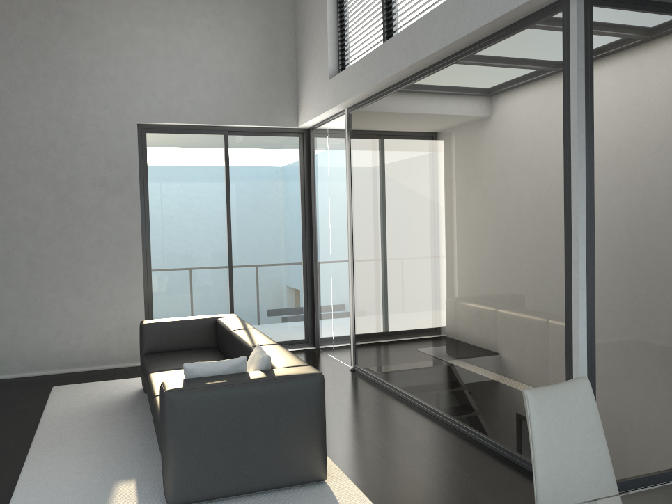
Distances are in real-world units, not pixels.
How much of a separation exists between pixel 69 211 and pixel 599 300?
17.8 ft

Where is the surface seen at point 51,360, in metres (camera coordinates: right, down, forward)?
(-3.04, 1.16, 6.58)

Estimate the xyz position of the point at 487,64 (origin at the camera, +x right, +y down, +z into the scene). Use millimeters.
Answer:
(977, -1208, 3980)

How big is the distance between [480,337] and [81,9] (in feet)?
17.8

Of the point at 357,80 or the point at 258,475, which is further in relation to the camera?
the point at 357,80

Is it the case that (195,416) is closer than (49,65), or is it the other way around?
(195,416)

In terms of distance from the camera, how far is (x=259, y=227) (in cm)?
744

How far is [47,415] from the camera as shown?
5060 mm

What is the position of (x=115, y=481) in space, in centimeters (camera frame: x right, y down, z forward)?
(-132, 138, 371)

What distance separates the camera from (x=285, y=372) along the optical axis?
141 inches

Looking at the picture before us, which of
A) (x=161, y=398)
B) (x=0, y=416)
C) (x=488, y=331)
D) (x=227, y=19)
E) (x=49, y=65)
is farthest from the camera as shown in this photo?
(x=227, y=19)

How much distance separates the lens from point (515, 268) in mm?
3793

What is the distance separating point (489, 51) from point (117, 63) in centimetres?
441

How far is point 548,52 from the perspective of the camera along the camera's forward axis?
3.44 m

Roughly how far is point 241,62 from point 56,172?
2.40 metres

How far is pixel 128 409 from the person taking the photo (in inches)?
204

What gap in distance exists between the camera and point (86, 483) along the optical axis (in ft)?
12.1

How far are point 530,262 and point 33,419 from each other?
4.06 meters

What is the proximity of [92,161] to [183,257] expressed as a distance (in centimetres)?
144

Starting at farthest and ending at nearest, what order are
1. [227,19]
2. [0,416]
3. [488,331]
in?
[227,19] > [0,416] > [488,331]

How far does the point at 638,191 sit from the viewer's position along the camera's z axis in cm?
341

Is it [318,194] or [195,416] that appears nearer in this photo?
[195,416]

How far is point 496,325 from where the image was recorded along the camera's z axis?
13.1 ft
